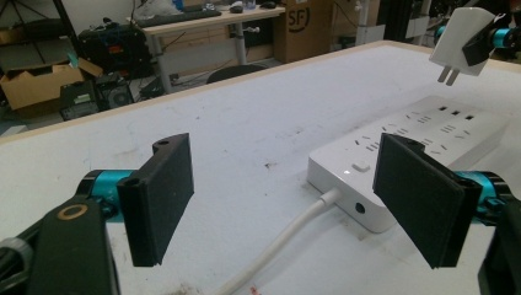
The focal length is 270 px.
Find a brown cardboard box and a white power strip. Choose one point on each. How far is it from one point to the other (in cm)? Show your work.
Brown cardboard box: pixel (302, 26), depth ~ 258.7 cm
White power strip: pixel (458, 130), depth ~ 26.8 cm
Gap across the image ~ 118.0 cm
Depth gap = 258.7 - 26.8 = 231.9 cm
Total distance = sqrt(gap across the image**2 + depth gap**2) = sqrt(118.0**2 + 231.9**2) = 260.2 cm
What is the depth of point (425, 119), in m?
0.289
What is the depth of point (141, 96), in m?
2.153
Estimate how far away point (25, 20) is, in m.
2.436
